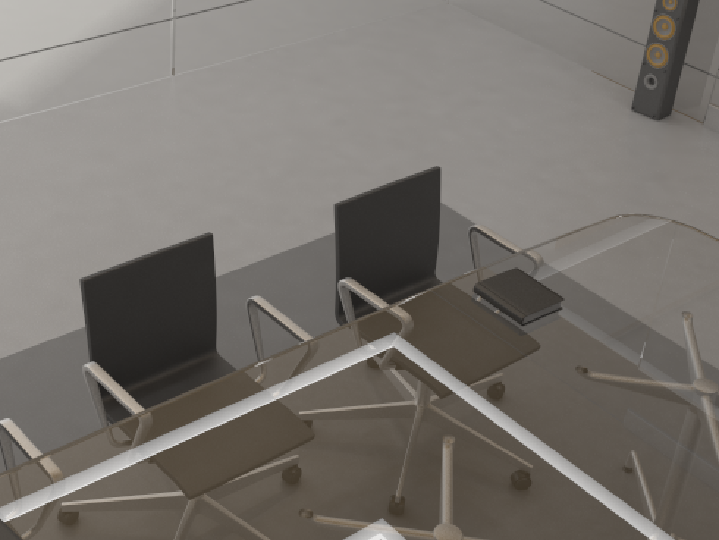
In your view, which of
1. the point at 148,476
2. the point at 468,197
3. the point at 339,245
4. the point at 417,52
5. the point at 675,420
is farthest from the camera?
the point at 417,52

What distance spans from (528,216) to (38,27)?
88.5 inches

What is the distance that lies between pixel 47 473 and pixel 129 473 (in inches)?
7.1

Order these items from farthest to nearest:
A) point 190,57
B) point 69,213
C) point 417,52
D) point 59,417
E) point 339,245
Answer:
point 417,52 > point 190,57 > point 69,213 > point 59,417 > point 339,245

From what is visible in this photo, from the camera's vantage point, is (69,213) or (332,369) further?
(69,213)

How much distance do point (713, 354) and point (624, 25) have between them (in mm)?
3303

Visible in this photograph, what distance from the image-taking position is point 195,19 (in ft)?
20.1

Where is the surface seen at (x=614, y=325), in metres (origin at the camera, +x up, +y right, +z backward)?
(-0.14, 0.67, -3.54)

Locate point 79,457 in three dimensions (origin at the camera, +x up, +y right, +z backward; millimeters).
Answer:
(-420, -625, -2885)

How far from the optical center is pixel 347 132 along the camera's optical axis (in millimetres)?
5881

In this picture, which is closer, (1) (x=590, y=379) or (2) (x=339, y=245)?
(1) (x=590, y=379)

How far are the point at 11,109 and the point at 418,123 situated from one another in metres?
1.85

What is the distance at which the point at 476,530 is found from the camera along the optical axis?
9.32 ft

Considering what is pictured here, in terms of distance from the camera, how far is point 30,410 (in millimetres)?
4078

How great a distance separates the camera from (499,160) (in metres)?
5.80

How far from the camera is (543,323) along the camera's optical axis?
3.51 m

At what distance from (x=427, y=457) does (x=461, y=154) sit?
2953mm

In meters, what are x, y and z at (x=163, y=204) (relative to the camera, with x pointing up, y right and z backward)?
(0.26, -0.79, -5.21)

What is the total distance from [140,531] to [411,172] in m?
3.14

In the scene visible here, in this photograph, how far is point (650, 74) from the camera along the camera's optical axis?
20.3 ft

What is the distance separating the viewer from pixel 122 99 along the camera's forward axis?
5953 millimetres

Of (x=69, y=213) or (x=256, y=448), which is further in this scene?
(x=69, y=213)

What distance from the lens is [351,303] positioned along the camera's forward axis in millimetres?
3774
